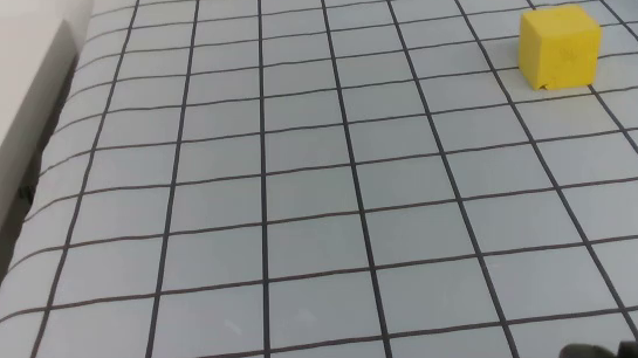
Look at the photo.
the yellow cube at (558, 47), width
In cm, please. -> 4.8 cm
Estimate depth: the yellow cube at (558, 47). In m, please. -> 0.414 m
